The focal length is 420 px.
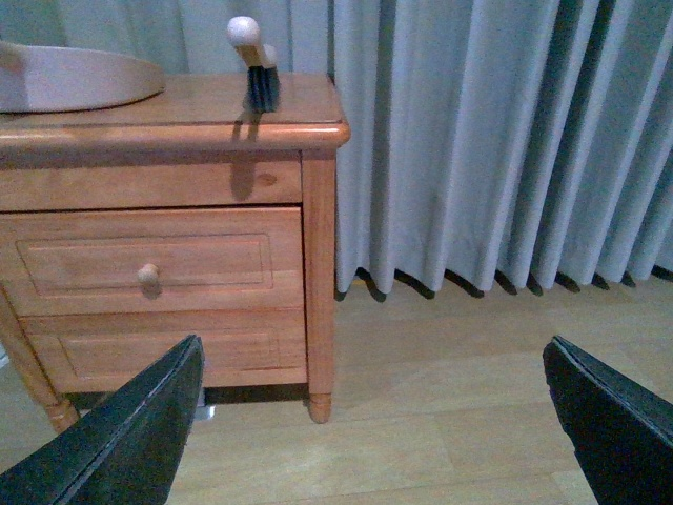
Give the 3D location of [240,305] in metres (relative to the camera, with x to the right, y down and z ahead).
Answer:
(-0.127, 0.063, 0.550)

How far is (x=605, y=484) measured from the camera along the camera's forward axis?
82 millimetres

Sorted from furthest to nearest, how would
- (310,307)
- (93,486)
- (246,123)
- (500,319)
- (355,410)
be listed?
(500,319)
(355,410)
(310,307)
(246,123)
(93,486)

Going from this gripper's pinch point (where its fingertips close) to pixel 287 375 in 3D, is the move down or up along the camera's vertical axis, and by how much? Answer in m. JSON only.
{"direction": "down", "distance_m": 0.154}

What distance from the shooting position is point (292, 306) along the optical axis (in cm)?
56.3

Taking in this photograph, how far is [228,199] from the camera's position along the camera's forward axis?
0.47 meters

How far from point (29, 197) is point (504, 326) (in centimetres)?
89.9

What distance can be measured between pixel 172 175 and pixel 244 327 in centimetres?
22.4

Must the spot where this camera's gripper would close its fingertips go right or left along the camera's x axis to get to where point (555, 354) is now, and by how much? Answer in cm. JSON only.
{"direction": "right", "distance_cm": 4.3}

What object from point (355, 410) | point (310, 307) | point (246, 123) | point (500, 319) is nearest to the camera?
point (246, 123)

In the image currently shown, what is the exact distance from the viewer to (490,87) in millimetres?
767

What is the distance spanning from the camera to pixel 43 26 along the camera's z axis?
669 mm

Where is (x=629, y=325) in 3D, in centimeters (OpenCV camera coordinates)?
(67.4, 15.7, 95.5)

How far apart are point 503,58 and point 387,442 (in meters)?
0.69

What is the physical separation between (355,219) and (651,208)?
2.088ft

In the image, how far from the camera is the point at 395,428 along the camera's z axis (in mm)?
708

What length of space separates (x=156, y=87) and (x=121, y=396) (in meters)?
0.60

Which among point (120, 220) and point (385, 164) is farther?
point (385, 164)

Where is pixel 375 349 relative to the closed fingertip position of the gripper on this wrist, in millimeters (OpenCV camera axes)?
(74, 171, 777)

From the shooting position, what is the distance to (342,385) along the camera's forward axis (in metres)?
0.79

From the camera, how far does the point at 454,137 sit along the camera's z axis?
0.79 meters

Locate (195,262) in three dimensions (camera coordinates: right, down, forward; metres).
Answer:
(-0.173, 0.006, 0.512)

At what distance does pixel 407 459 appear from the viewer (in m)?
0.66

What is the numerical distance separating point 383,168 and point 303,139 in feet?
1.30

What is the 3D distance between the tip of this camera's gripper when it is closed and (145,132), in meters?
0.40

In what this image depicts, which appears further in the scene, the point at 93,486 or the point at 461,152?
the point at 461,152

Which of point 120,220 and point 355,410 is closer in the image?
point 120,220
